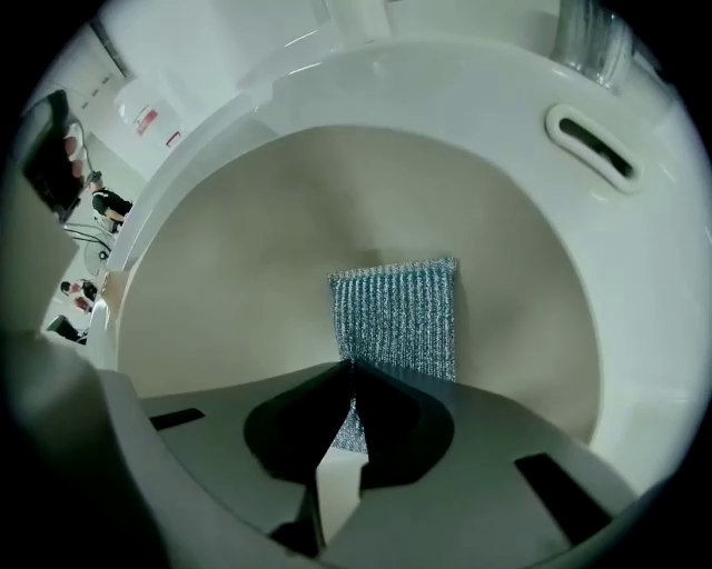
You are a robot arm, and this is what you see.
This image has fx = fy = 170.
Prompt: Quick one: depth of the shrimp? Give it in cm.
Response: not in view

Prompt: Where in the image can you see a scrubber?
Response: (398, 316)

